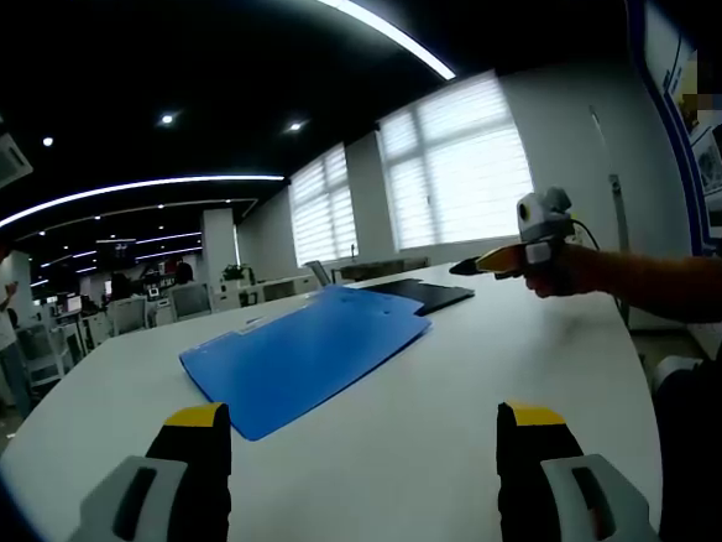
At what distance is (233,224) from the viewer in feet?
19.28

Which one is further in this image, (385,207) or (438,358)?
(385,207)

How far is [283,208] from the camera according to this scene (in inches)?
203.17

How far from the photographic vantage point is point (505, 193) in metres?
2.10

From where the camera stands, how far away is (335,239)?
13.468 feet

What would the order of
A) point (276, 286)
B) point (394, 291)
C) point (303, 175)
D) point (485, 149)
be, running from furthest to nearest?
point (303, 175) > point (276, 286) > point (485, 149) > point (394, 291)

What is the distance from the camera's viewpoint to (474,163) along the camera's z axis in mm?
2268

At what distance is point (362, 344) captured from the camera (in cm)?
33.0

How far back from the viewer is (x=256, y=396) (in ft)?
0.72

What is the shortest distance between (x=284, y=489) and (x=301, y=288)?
12.006 ft

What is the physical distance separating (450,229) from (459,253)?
26.3cm

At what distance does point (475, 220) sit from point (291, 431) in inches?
101.71

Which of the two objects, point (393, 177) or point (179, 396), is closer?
point (179, 396)

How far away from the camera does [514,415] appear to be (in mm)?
72

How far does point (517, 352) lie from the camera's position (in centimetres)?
24.5

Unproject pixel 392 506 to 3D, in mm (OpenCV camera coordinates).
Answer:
(15, 118, 90)

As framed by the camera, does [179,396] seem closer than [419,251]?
Yes

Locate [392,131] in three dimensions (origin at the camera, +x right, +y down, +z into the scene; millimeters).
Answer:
(381, -1736, 2912)

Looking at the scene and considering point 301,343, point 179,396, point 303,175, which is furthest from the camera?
point 303,175

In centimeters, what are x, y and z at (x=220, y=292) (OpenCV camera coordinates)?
(-174.5, 25.0, 291.1)

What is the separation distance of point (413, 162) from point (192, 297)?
9.170 feet

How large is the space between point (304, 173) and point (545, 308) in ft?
15.49

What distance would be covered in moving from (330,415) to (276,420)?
0.05 meters
